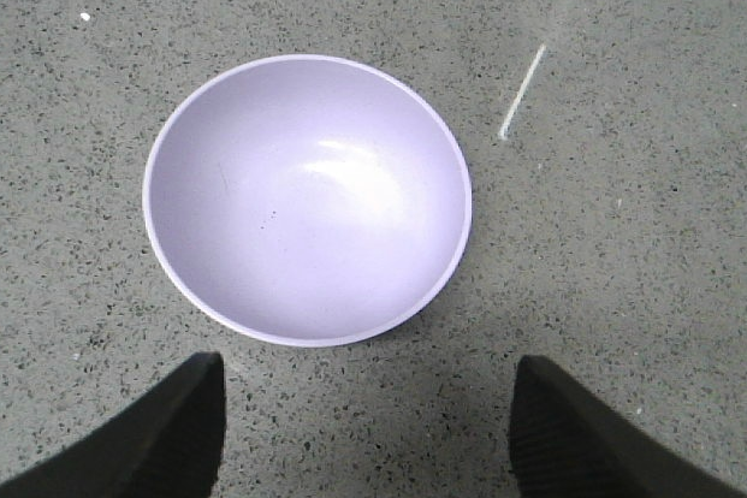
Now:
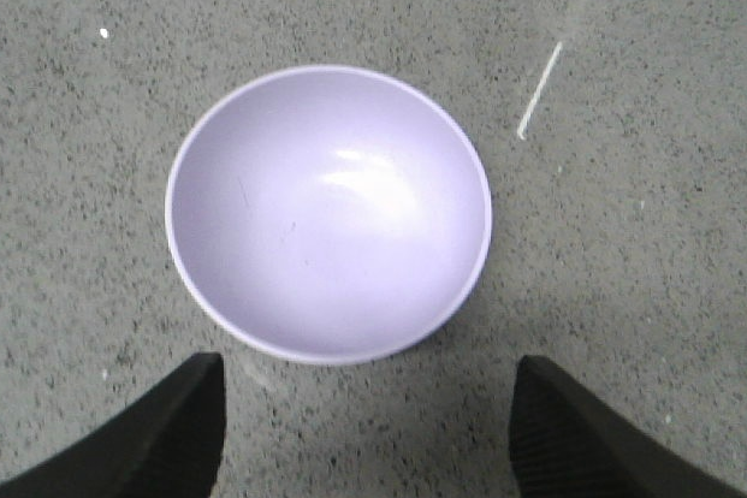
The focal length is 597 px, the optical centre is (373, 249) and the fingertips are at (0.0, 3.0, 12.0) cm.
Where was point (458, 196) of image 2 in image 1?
[439, 190]
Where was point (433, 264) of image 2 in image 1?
[412, 254]
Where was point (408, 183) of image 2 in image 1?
[390, 174]
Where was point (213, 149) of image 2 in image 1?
[193, 135]
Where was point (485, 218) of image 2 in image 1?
[465, 211]
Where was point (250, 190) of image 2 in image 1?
[231, 177]
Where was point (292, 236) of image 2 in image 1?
[272, 224]
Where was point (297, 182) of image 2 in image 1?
[279, 170]
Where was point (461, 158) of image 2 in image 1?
[443, 152]
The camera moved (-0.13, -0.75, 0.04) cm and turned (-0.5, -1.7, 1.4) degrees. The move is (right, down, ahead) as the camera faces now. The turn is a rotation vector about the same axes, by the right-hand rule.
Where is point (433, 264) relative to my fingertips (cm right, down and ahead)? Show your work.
Same point in image 1: (412, 254)
Lens distortion: small
Corrected for the turn = (412, 254) rotated by (0.5, 1.7, -1.4) degrees = (430, 248)
Parallax in y = 248 − 264 = -16 px
Pixels from centre = 248 − 249 = -1 px
Depth = (focal length × move down − pixels from centre × move ahead) / parallax = (597 × (-0.75) − (-1) × 0.04) / (-16) = (-447.75 − (-0.04)) / (-16) = -447.71 / (-16) = 28.0 cm
Right of the camera = (x − centre x) × depth / focal length = (433 − 373) × 28.0 / 597 = 2.8 cm
Down from the camera = (y − centre y) × depth / focal length = (264 − 249) × 28.0 / 597 = 0.7 cm
Offset = (right, down, depth) − fingertips = (2.8, 0.7, 28.0) − (0.0, 3.0, 12.0) = (2.8, -2.3, 16.0) cm
Would closing now pinch that exact spot? no
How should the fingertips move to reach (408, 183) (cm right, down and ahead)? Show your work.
Same point in image 1: (390, 174)
Lens distortion: small
Corrected for the turn = (390, 174) rotated by (0.5, 1.7, -1.4) degrees = (406, 168)
Parallax in y = 168 − 183 = -15 px
Pixels from centre = 168 − 249 = -81 px
Depth = (focal length × move down − pixels from centre × move ahead) / parallax = (597 × (-0.75) − (-81) × 0.04) / (-15) = (-447.75 − (-3.24)) / (-15) = -444.51 / (-15) = 29.6 cm
Right of the camera = (x − centre x) × depth / focal length = (408 − 373) × 29.6 / 597 = 1.7 cm
Down from the camera = (y − centre y) × depth / focal length = (183 − 249) × 29.6 / 597 = -3.3 cm
Offset = (right, down, depth) − fingertips = (1.7, -3.3, 29.6) − (0.0, 3.0, 12.0) = (1.7, -6.3, 17.6) cm
Would closing now pinch that exact spot? no
